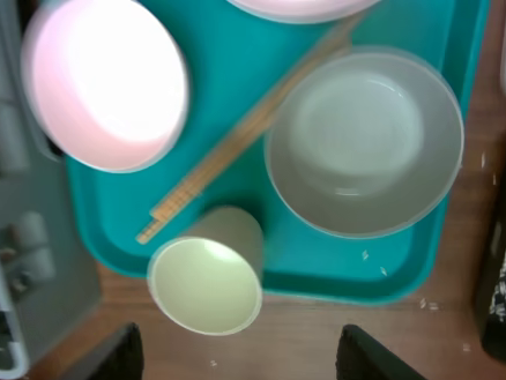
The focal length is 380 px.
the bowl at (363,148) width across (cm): 12.1
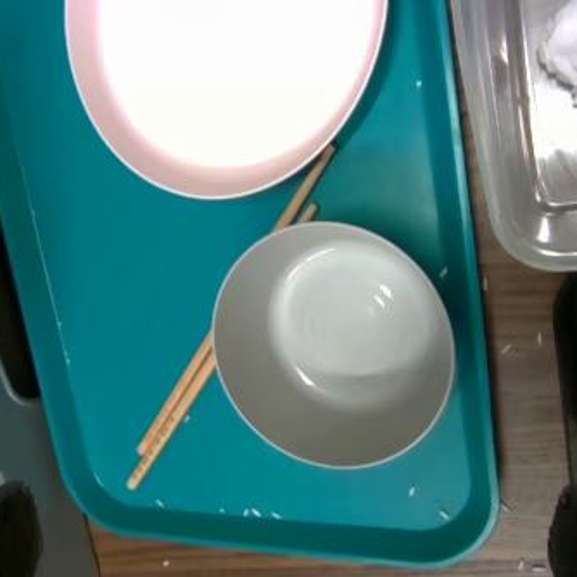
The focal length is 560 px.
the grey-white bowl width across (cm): 12.1
